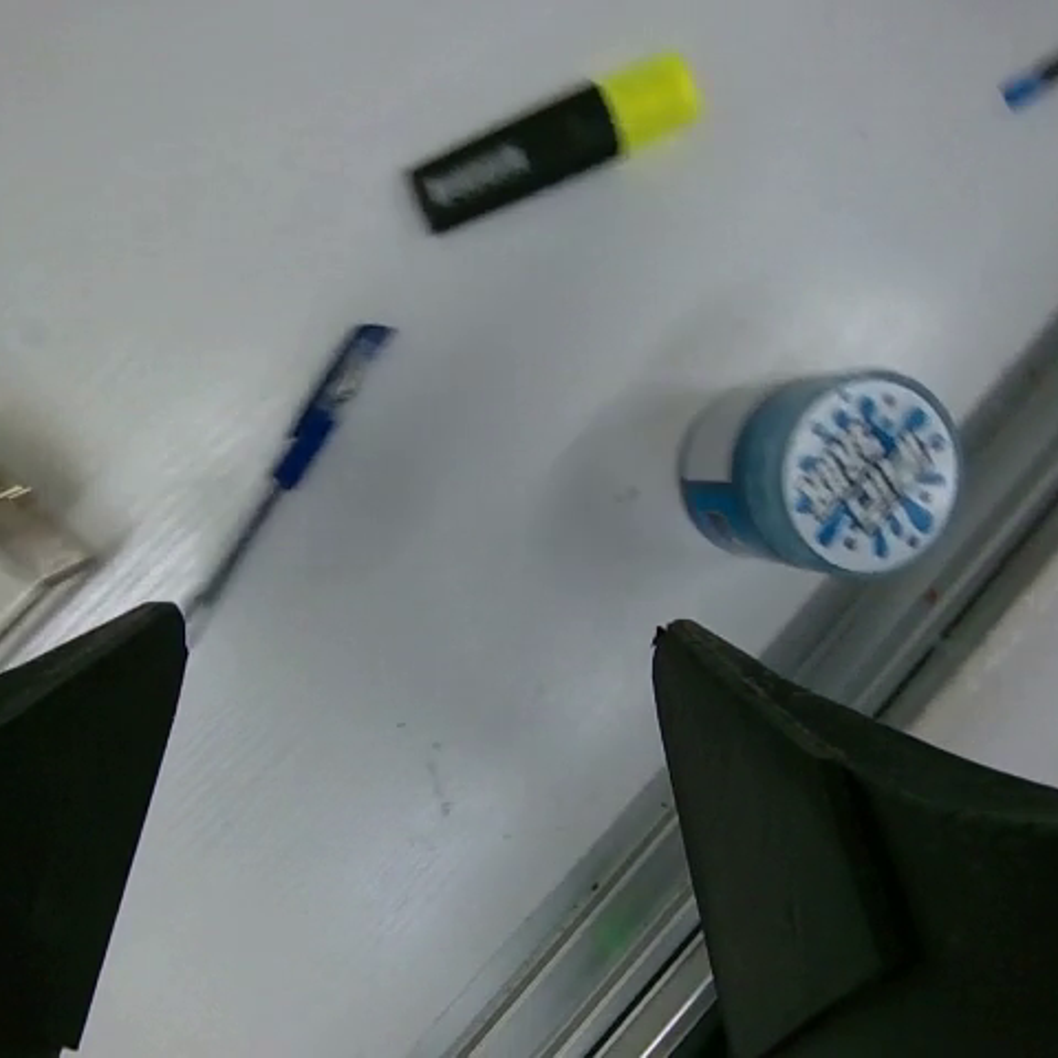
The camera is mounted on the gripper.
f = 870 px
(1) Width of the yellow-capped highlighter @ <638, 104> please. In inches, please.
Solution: About 1.0 in, judging by the image.
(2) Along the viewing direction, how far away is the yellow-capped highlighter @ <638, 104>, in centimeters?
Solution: I'd say 29.7 cm.
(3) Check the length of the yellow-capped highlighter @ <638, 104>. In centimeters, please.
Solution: Probably 10.6 cm.
